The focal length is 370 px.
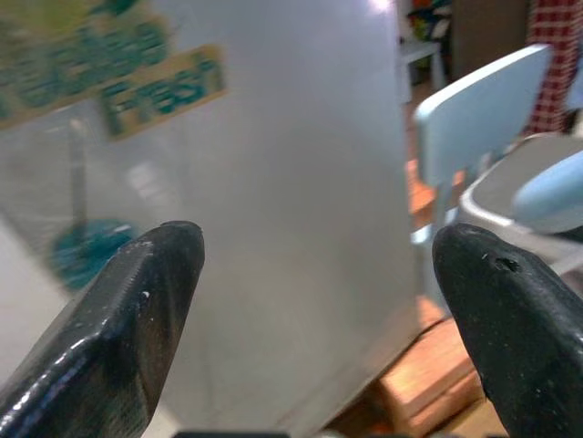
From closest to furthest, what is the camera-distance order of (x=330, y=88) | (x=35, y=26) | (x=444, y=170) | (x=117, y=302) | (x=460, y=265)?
(x=117, y=302), (x=460, y=265), (x=35, y=26), (x=330, y=88), (x=444, y=170)

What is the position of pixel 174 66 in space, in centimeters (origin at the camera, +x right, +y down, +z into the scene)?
(-10.5, -13.1, 32.3)

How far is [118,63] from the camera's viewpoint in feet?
0.979

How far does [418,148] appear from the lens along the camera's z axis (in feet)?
2.266

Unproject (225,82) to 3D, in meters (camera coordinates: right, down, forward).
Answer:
(-0.066, -0.128, 0.355)

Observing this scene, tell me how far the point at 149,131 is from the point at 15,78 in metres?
0.100

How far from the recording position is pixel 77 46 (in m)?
0.280

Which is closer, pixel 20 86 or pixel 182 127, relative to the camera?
pixel 20 86

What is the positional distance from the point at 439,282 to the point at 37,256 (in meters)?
0.342

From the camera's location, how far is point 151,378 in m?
0.071

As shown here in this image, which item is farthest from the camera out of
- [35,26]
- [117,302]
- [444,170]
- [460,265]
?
[444,170]

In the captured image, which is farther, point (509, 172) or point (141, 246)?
point (509, 172)

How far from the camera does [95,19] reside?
0.916 ft

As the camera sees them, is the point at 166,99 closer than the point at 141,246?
No

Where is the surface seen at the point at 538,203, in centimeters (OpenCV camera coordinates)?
(37.9, -2.2, 57.4)

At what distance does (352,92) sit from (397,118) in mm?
96

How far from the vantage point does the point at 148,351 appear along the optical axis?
0.068 metres

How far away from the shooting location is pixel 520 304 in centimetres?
6.8

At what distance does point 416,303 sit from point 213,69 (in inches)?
23.47

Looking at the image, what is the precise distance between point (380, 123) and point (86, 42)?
34.8 cm

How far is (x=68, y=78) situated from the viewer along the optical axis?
284 mm

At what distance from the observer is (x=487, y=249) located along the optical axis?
80mm

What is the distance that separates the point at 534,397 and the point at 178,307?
0.071 meters
